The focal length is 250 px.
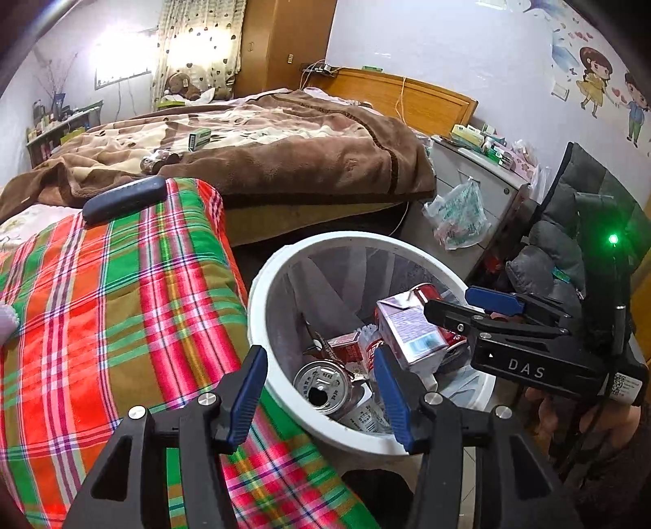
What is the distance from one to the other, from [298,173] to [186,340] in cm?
56.6

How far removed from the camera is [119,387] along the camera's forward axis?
12.7 cm

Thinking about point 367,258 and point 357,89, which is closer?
point 367,258

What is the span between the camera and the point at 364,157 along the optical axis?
746 millimetres

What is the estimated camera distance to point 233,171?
0.527 meters

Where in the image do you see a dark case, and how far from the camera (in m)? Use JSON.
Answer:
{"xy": [123, 199], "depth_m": 0.257}

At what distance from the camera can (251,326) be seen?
17.9 cm

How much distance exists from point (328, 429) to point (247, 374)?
2.97 inches

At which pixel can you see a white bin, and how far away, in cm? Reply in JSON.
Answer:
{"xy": [260, 309], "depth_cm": 19.2}

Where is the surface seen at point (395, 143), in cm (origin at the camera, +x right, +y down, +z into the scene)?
(29.3, -57.4, 85.9)

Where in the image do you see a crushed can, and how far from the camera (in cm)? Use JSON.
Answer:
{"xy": [157, 158], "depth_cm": 52.3}

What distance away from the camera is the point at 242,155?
544 millimetres

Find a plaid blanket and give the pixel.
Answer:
[102, 304]

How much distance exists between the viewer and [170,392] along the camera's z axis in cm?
13.8

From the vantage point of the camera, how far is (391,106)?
116.4 centimetres

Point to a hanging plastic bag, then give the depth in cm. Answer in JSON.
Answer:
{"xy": [456, 215], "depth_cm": 79.4}

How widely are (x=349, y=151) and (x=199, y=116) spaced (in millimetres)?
941

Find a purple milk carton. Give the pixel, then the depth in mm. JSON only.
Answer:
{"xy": [407, 334], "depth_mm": 198}

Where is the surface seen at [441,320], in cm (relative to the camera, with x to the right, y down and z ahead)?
(8.2, 2.4, 15.9)

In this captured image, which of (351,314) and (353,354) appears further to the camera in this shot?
(351,314)

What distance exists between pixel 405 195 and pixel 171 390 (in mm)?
935

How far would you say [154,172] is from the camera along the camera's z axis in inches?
20.03

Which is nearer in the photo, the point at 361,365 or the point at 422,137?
the point at 361,365
